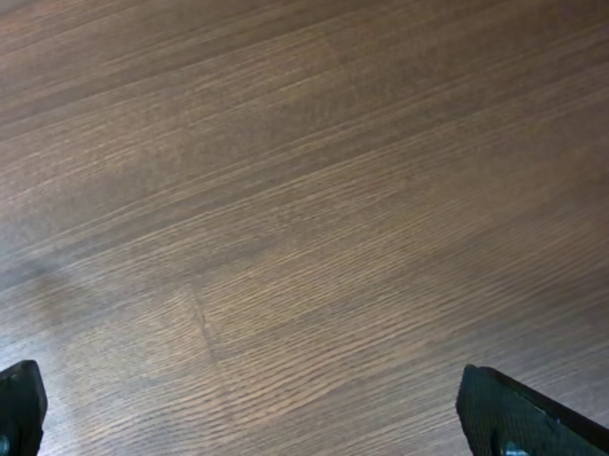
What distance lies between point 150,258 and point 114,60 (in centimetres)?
17.3

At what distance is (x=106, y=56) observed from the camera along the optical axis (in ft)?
1.127

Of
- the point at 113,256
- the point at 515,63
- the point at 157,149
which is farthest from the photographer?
the point at 515,63

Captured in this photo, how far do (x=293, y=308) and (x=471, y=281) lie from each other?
0.121m

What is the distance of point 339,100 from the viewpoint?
33.8 centimetres

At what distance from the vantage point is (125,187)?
312 millimetres

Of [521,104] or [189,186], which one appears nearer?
[189,186]

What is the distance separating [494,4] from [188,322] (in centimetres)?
35.0

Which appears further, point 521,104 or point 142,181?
point 521,104

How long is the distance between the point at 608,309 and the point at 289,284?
208mm

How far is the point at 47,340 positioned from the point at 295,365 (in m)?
0.169

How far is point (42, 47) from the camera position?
0.344 meters

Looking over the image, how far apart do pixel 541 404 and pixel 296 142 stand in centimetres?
27.2

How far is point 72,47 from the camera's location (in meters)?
0.345

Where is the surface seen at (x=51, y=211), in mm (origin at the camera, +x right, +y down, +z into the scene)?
(-188, -12, 305)

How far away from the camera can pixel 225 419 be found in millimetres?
272

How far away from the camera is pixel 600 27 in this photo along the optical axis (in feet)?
1.197

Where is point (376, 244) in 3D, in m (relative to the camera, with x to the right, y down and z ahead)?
(0.049, 0.011, 0.307)

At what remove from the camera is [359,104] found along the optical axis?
33.7 centimetres

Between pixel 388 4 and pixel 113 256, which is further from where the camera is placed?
pixel 388 4

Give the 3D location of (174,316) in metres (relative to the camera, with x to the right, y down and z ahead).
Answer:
(-0.088, 0.060, 0.288)

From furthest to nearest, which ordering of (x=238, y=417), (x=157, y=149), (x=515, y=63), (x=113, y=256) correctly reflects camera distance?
1. (x=515, y=63)
2. (x=157, y=149)
3. (x=113, y=256)
4. (x=238, y=417)

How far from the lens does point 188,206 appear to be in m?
0.310
